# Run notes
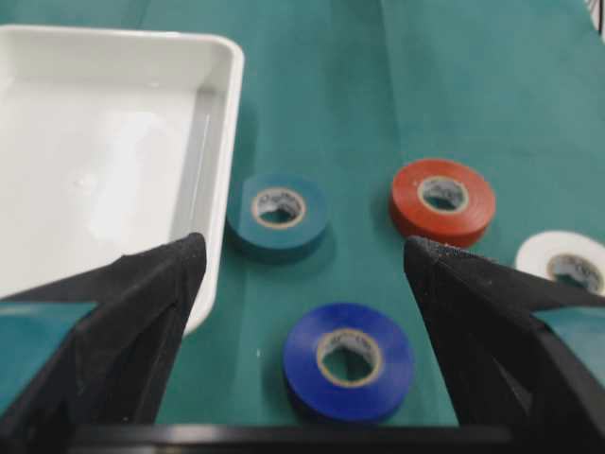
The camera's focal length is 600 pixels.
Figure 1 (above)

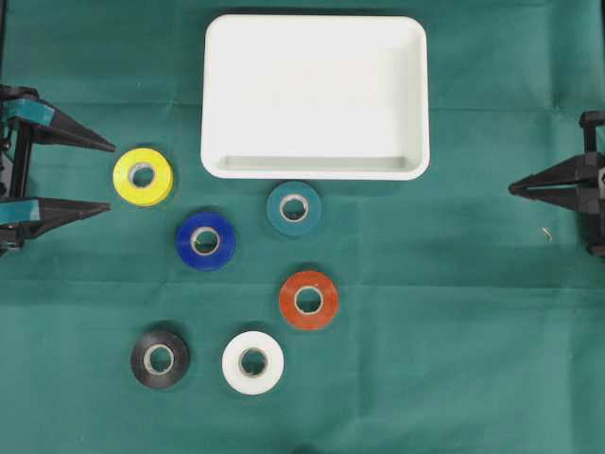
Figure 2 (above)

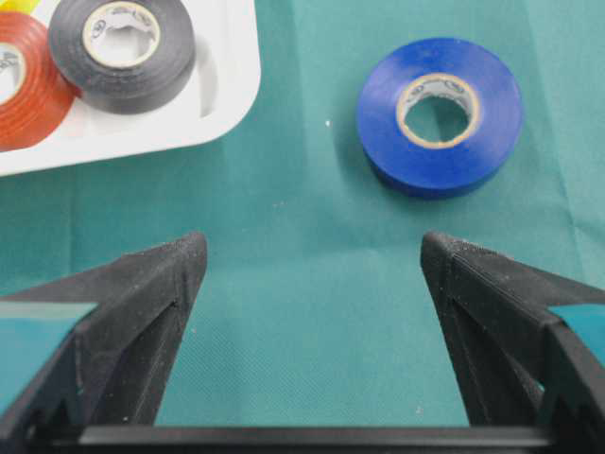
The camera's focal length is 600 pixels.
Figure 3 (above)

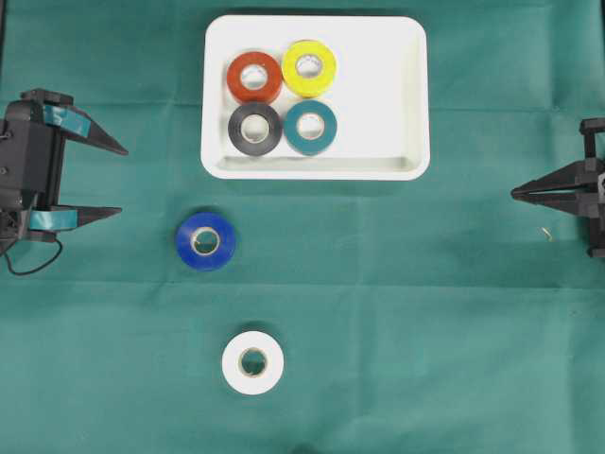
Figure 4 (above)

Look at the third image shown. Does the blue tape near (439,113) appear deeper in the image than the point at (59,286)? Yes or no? Yes.
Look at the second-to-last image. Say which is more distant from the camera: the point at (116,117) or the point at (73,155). That's the point at (116,117).
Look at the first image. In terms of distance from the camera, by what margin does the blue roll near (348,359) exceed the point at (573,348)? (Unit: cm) That's about 27.2 centimeters.
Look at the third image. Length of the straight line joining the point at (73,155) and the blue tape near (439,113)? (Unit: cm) approx 17.4 centimeters
